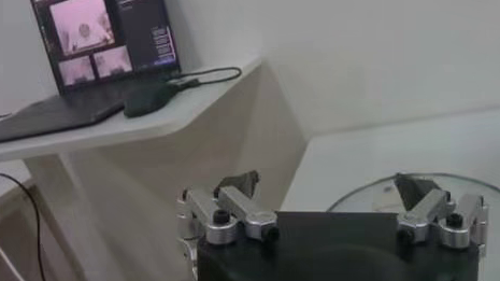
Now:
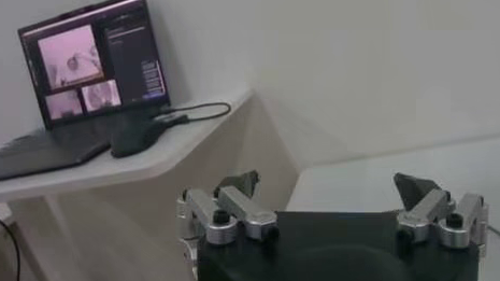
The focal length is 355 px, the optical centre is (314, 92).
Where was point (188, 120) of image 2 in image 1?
[199, 83]
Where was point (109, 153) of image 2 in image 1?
[122, 113]
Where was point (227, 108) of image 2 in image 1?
[237, 72]
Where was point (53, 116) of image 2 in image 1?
[66, 82]
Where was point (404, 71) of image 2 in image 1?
[416, 38]
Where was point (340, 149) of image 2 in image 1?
[349, 117]
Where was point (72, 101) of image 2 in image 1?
[85, 67]
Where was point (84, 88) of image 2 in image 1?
[96, 54]
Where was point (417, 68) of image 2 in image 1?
[430, 35]
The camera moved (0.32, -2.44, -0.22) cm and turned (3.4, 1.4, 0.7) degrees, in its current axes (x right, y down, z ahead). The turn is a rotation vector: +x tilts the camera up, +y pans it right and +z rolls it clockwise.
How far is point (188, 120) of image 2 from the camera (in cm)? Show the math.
Match in image 1: (199, 83)
Lens distortion: small
Corrected for the turn = (199, 83) rotated by (-3.4, -1.4, -0.7) degrees = (189, 106)
Parallax in y = 106 - 120 = -14 px
Pixels from centre = 106 - 92 = 14 px
Depth = (focal length * move down - pixels from centre * move ahead) / parallax = (355 * (-2.44) - 14 * (-0.22)) / (-14) = (-866.2 - (-3.08)) / (-14) = -863.12 / (-14) = 61.7 cm
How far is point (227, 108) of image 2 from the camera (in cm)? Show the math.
Match in image 1: (237, 72)
Lens distortion: small
Corrected for the turn = (237, 72) rotated by (-3.4, -1.4, -0.7) degrees = (228, 94)
Parallax in y = 94 - 108 = -14 px
Pixels from centre = 94 - 92 = 2 px
Depth = (focal length * move down - pixels from centre * move ahead) / parallax = (355 * (-2.44) - 2 * (-0.22)) / (-14) = (-866.2 - (-0.44)) / (-14) = -865.76 / (-14) = 61.8 cm
